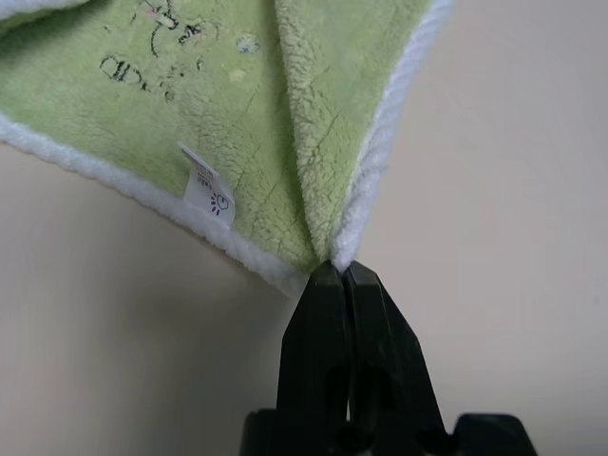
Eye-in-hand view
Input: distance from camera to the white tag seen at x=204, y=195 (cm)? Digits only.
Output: 15.2
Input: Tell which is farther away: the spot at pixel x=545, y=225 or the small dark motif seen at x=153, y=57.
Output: spot at pixel x=545, y=225
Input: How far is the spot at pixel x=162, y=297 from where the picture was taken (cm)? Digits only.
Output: 16.7
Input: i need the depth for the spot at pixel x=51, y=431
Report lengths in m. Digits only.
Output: 0.156
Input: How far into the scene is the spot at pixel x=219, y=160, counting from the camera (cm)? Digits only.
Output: 15.8
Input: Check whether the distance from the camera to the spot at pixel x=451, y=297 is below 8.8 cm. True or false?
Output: False.
